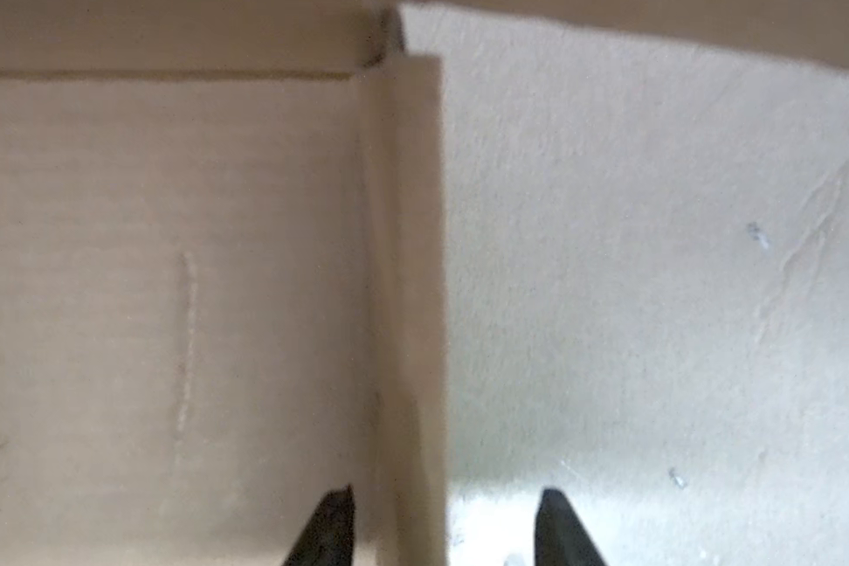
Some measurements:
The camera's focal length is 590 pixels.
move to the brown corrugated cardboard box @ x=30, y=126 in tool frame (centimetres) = 8.5 to the left; 4.4 up; 5.6 forward
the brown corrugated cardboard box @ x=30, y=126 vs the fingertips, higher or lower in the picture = higher
